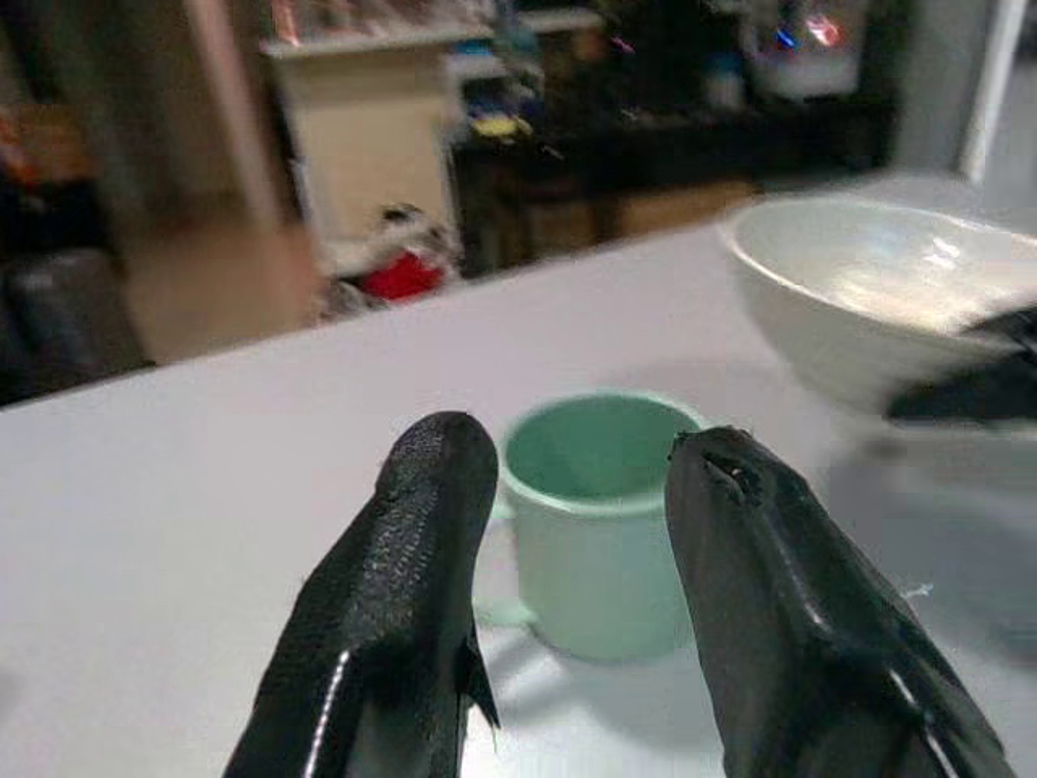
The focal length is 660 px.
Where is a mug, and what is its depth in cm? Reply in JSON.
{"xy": [600, 521], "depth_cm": 23.5}
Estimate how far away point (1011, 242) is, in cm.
31.9
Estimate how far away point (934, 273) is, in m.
0.340
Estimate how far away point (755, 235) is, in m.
0.340
